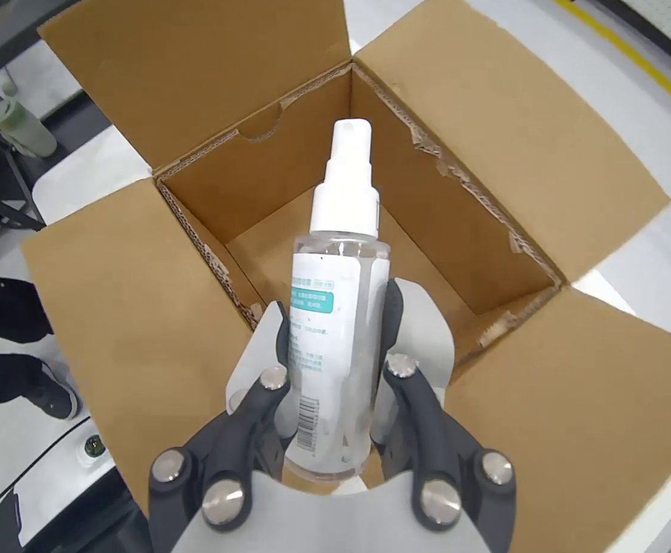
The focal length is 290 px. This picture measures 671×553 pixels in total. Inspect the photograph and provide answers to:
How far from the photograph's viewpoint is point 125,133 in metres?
0.233

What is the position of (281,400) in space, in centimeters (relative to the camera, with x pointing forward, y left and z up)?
(8.3, 1.6, -3.7)

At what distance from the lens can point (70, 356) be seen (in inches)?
8.01

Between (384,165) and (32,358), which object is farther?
(32,358)

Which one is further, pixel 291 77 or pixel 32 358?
pixel 32 358

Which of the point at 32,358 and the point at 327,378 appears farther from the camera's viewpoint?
the point at 32,358

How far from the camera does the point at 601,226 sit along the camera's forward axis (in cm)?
23.1

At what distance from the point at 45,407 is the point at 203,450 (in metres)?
0.938

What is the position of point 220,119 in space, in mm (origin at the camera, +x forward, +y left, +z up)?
(269, 106, 141)

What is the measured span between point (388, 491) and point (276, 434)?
38mm

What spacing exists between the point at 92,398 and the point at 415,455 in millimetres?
231

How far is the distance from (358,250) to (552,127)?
0.892ft

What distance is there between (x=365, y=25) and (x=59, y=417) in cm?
186.0

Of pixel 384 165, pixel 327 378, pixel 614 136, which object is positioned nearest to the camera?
pixel 327 378

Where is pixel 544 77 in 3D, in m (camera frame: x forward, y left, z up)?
(0.257, -0.194, 0.186)

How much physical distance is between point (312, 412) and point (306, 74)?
11.89 inches

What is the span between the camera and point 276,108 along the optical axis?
0.952ft

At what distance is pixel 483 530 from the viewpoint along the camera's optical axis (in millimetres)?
54

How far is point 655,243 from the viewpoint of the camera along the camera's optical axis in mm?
1099

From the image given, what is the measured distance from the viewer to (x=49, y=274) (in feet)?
0.731

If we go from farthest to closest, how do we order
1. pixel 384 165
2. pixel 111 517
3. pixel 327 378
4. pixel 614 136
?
pixel 111 517 > pixel 384 165 > pixel 614 136 > pixel 327 378

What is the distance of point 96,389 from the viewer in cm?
19.7

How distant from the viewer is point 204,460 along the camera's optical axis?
70 millimetres
